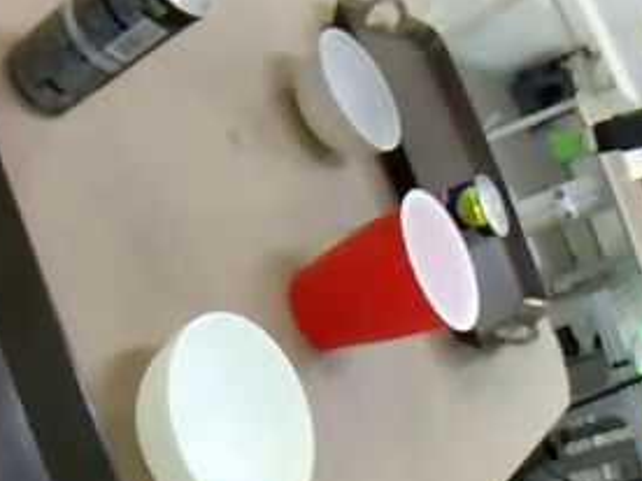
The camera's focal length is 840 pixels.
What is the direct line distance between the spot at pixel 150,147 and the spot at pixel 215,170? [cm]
6.4
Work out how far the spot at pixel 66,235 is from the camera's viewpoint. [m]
0.433
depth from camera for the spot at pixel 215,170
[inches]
22.7
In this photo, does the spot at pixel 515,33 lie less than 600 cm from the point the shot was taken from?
Yes.
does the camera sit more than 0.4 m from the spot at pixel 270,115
Yes.
